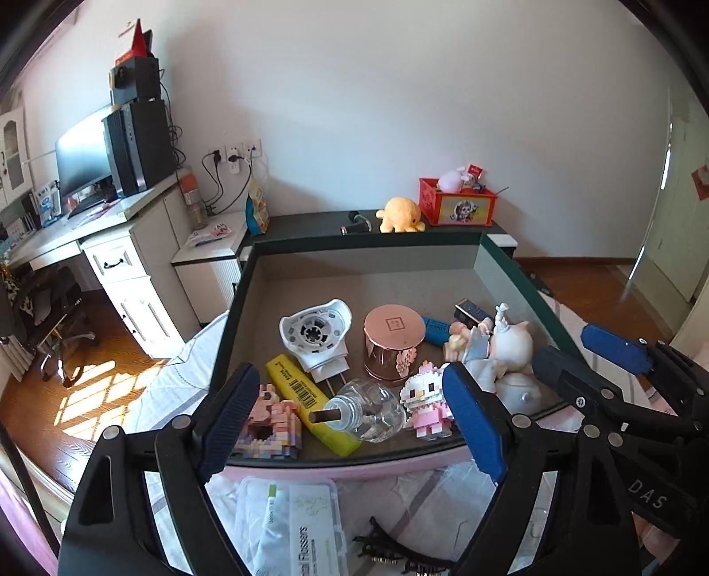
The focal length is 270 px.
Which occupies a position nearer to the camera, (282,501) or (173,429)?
(173,429)

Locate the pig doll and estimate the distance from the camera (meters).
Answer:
(501, 349), 0.194 meters

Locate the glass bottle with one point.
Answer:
(368,409)

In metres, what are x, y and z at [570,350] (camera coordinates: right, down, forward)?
(0.182, 0.048, 0.167)

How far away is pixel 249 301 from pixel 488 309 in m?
0.253

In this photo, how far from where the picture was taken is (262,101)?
0.912 metres

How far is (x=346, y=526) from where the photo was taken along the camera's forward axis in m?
0.127

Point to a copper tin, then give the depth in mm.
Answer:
[393, 343], 183 mm

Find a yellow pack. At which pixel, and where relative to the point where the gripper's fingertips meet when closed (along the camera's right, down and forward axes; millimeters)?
[309, 403], offset (-28, 46, 53)

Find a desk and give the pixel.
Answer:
[88,230]

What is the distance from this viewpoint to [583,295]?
1343mm

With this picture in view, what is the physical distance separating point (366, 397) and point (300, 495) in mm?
78

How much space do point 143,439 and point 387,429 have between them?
0.487 feet

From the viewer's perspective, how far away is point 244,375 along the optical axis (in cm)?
9.6

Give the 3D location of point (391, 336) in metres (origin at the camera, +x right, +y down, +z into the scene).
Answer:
(0.030, 0.031, 0.187)

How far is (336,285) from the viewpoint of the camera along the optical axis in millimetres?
312

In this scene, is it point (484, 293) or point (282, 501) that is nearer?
point (282, 501)

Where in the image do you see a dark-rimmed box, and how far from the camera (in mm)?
(368, 241), 302 mm

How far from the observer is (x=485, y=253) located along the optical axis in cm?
30.3

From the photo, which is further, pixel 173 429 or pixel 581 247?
pixel 581 247

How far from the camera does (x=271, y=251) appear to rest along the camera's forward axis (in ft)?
0.967

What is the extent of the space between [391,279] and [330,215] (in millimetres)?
978

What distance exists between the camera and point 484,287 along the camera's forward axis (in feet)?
1.003
